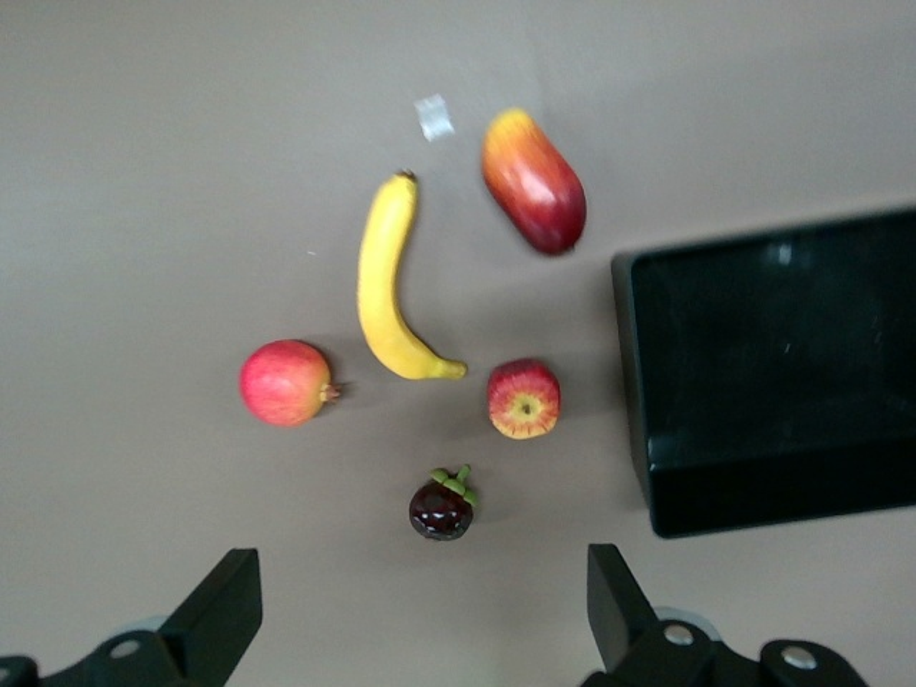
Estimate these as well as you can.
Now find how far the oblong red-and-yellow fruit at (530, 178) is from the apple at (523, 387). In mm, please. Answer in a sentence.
My estimate is 170 millimeters.
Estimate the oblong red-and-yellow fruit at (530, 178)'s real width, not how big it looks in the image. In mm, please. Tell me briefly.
Roughly 61 millimeters.
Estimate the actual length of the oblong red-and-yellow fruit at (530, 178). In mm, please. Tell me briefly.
Roughly 116 millimeters at its longest.
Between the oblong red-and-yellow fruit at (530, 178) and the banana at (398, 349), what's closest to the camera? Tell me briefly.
Looks like the oblong red-and-yellow fruit.
